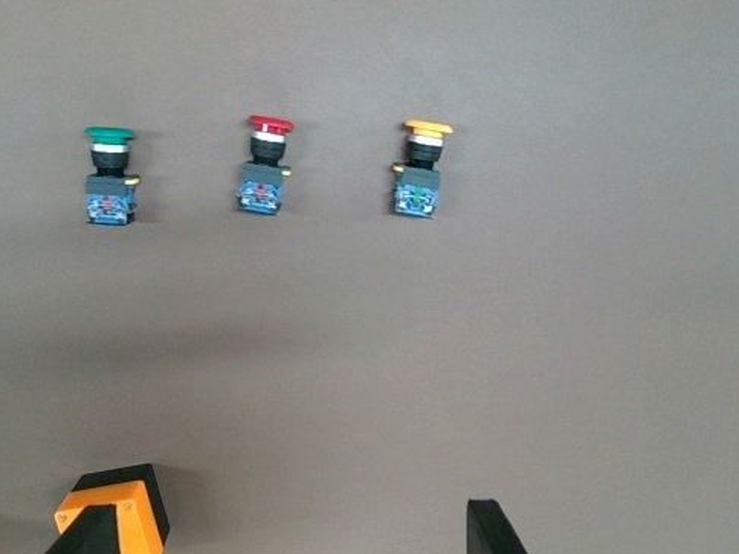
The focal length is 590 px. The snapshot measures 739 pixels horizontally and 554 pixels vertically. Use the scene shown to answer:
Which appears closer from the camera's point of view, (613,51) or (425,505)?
(613,51)

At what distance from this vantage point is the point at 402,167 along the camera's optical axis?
496mm

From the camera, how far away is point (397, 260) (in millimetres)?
531

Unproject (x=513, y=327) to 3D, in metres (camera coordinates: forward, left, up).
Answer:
(0.555, -0.133, -0.047)

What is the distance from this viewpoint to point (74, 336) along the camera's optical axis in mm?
517

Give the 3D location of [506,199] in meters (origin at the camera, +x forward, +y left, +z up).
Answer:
(0.530, -0.119, 0.068)

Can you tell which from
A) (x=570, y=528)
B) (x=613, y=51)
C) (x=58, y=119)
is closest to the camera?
(x=58, y=119)

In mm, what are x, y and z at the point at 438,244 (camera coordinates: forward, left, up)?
(532, -61, 28)

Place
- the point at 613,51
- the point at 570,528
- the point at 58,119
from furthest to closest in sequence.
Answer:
the point at 570,528 → the point at 613,51 → the point at 58,119

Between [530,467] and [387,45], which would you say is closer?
[387,45]

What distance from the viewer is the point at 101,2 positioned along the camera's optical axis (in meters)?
0.466

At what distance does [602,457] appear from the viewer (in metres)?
0.591

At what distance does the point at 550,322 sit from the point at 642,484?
202 millimetres

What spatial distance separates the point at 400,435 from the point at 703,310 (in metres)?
0.307

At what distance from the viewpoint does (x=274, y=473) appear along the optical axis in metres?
0.562

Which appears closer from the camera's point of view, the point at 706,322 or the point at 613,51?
the point at 613,51

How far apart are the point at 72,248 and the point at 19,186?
0.219 feet

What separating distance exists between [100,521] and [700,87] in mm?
567

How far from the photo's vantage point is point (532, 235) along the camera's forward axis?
539 millimetres

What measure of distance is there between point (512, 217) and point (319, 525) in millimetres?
351

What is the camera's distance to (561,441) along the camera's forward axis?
1.914 ft

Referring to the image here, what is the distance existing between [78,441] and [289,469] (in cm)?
20.2

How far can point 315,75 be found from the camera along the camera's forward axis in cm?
49.3
